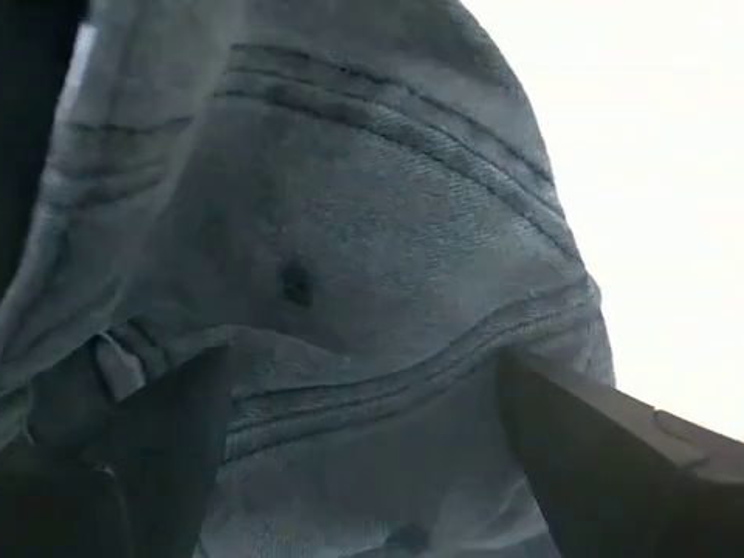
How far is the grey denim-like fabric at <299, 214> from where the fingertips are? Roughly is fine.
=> 4 cm
